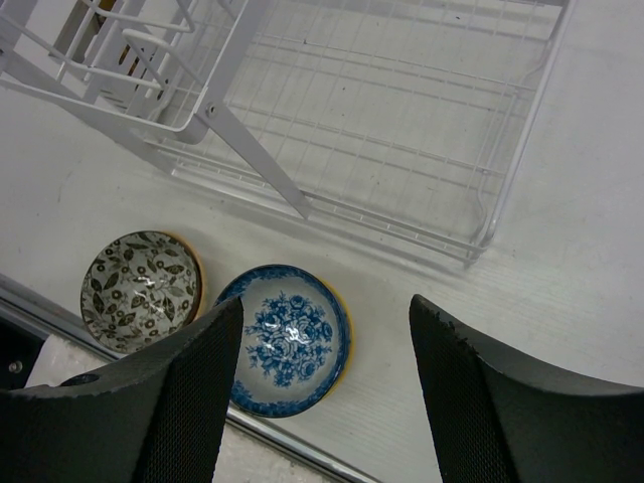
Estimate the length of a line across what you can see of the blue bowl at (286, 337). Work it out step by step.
True span ≈ 11.7 cm
Edges: (274, 264), (299, 413)
Span in the image = √((299 − 274)² + (413 − 264)²) = 151 px
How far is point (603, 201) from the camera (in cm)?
36.2
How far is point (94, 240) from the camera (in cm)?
47.6
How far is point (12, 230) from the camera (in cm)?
50.8
